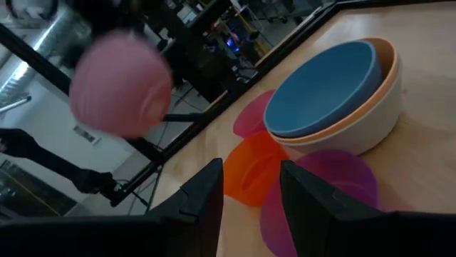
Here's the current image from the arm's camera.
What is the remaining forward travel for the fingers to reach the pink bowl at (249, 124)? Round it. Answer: Roughly 0.36 m.
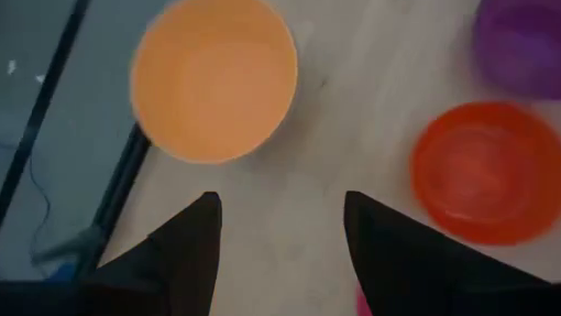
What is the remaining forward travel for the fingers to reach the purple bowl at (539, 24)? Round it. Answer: Roughly 0.23 m.
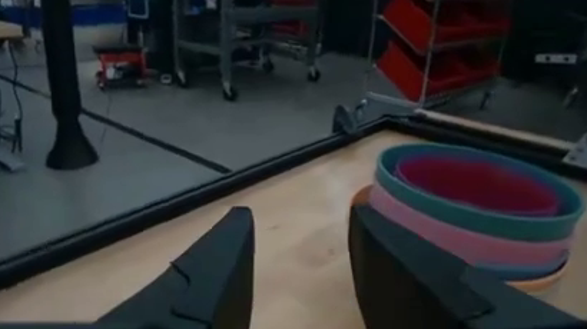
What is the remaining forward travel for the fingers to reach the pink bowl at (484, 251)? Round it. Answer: Roughly 0.15 m.
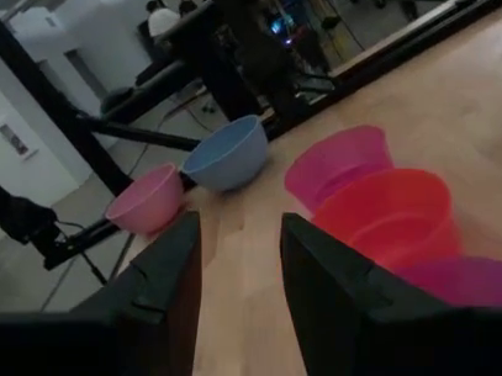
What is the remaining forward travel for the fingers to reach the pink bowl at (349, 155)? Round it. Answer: Roughly 0.34 m.
